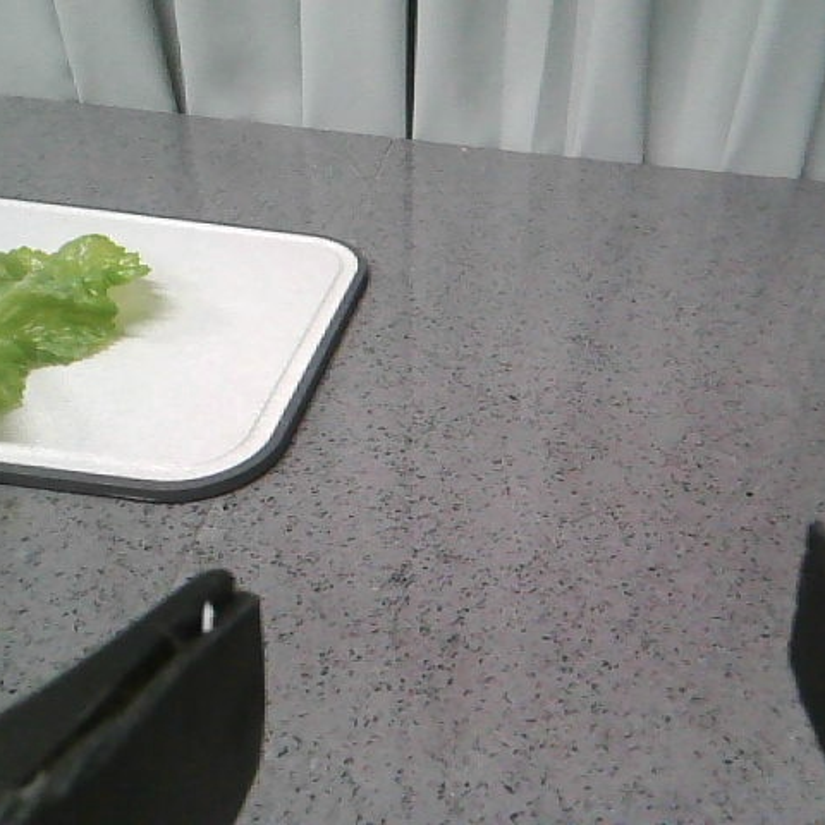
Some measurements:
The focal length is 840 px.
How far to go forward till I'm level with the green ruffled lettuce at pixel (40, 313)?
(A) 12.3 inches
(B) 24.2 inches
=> (A) 12.3 inches
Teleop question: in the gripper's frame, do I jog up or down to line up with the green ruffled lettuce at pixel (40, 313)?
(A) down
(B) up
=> (A) down
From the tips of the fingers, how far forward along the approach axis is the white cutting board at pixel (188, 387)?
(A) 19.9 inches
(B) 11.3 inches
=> (B) 11.3 inches
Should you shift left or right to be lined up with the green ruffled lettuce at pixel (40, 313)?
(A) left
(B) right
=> (A) left
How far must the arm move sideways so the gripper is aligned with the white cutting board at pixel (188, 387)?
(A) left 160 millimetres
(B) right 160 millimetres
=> (A) left 160 millimetres
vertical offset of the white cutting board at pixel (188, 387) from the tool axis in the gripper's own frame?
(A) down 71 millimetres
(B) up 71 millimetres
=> (A) down 71 millimetres
